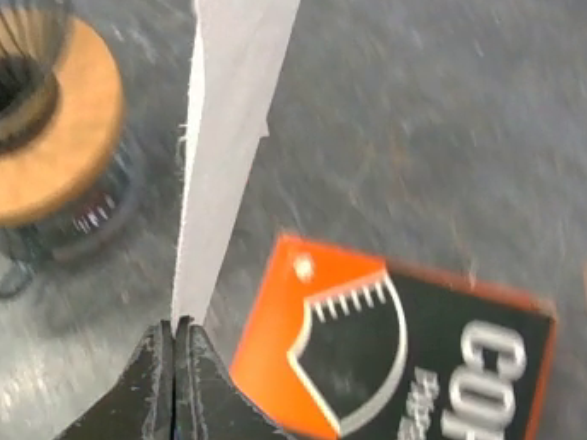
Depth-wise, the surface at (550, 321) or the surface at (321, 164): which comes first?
The surface at (550, 321).
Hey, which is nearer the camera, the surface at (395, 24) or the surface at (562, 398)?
The surface at (562, 398).
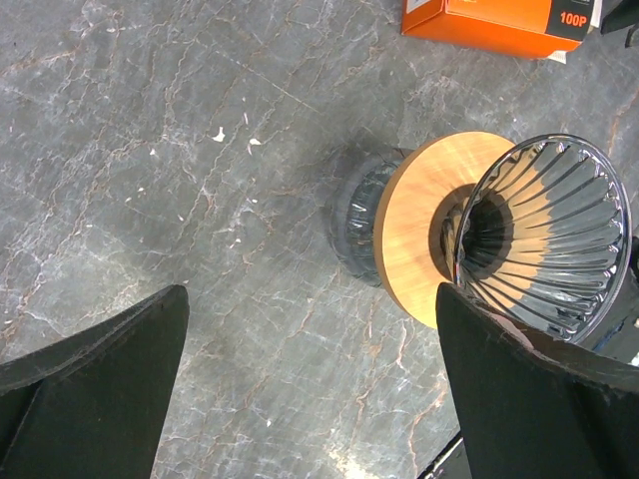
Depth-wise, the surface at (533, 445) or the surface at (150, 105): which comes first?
The surface at (533, 445).
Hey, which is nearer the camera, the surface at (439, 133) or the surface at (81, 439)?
The surface at (81, 439).
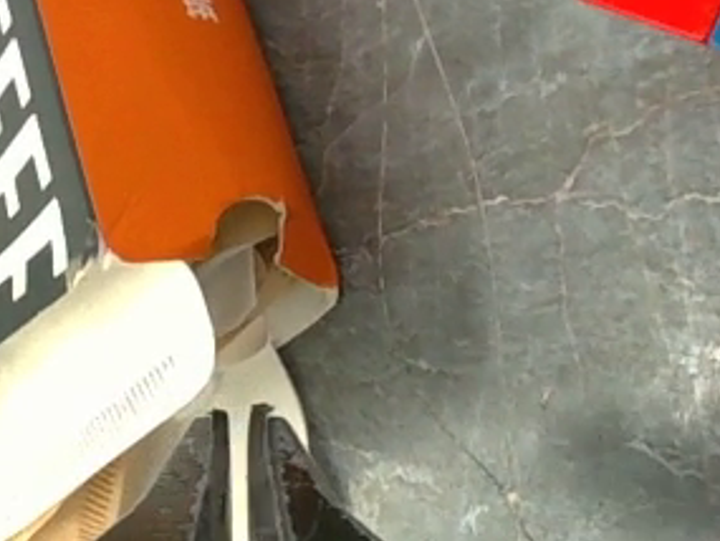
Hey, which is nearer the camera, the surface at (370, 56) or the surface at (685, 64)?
The surface at (685, 64).
